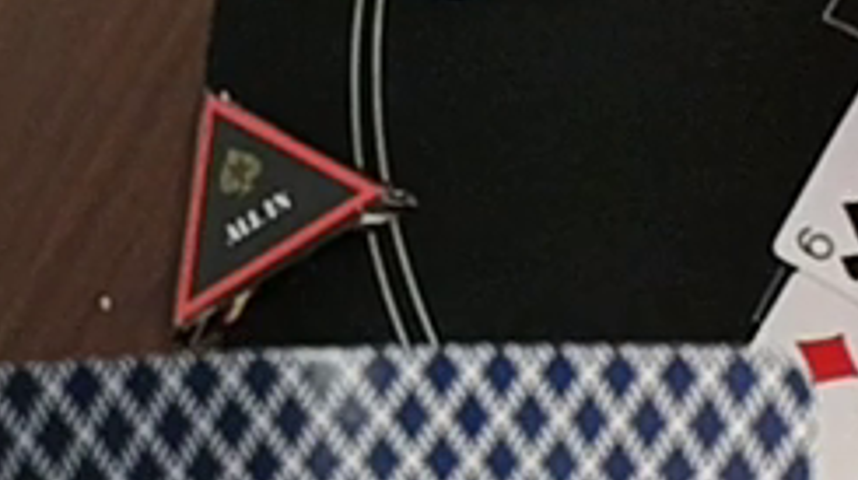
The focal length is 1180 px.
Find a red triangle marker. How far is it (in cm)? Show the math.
Pixel: (274, 201)
Endpoints: (208, 328), (306, 146)
Size in the image = √((306 - 208)² + (328 - 146)²) = 207 px
Actual size ≈ 5.1 cm
Distance from the camera = focal length × actual size / size in the image = 1180 × 5.1 / 207 = 29.1 cm
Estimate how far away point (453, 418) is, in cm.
7.1
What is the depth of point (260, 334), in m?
0.289
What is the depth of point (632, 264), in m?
0.257
